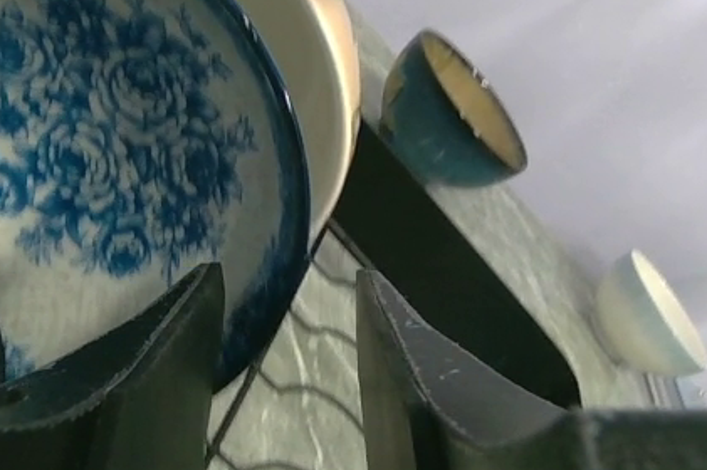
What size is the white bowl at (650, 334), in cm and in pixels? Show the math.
Real size ≈ 10.7 cm
Edges: (608, 271), (676, 377)
Size in the image = sqrt((676 - 608)^2 + (377 - 271)^2) = 126 px
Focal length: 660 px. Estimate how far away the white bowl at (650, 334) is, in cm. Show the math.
Depth = focal length * real size / size in the image = 660 * 10.7 / 126 = 56.0 cm
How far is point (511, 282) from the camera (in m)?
0.518
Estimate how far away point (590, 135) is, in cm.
65.8
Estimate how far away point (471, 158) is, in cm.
43.6
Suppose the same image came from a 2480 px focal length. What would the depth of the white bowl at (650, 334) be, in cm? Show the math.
Depth = focal length * real size / size in the image = 2480 * 10.7 / 126 = 210.6 cm
